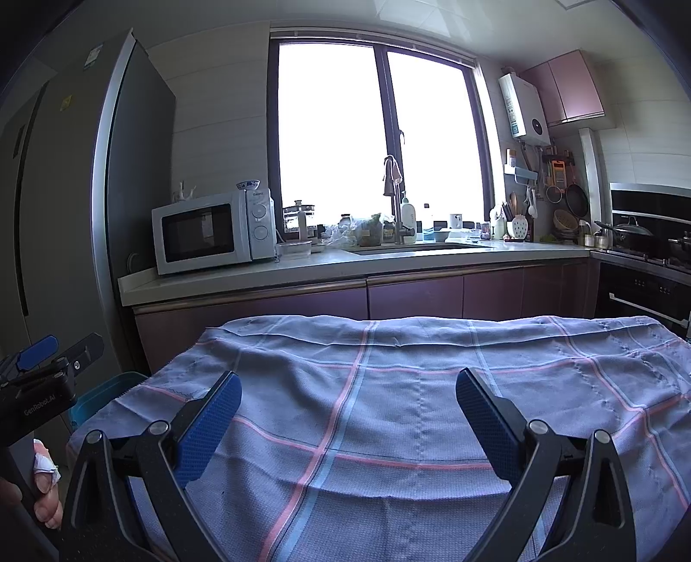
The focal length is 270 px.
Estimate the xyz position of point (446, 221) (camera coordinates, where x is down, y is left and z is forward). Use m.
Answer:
(-0.437, -0.554, 1.371)

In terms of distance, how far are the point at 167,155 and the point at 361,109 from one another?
1074mm

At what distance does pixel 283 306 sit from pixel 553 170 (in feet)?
6.83

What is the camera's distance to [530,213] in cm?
138.0

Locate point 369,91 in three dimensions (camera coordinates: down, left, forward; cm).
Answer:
(-123.0, -12.7, 121.2)

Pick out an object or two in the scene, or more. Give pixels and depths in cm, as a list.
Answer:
- cabinet fronts (415, 298): 78.9 cm
- grey-violet cloth (389, 411): 24.4 cm

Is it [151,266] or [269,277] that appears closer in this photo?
[269,277]

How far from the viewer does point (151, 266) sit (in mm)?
801

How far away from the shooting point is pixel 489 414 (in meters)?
0.08

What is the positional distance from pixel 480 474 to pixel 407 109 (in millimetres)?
1753

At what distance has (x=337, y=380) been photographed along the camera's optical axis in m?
0.31

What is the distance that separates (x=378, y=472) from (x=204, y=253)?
0.86 meters

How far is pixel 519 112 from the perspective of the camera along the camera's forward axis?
1172 millimetres

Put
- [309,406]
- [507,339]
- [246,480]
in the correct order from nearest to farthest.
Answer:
1. [246,480]
2. [309,406]
3. [507,339]

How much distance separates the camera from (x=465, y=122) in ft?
4.59

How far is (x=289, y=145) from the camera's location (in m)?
1.22

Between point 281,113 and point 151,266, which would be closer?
point 151,266

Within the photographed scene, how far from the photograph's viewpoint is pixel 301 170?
4.142 ft
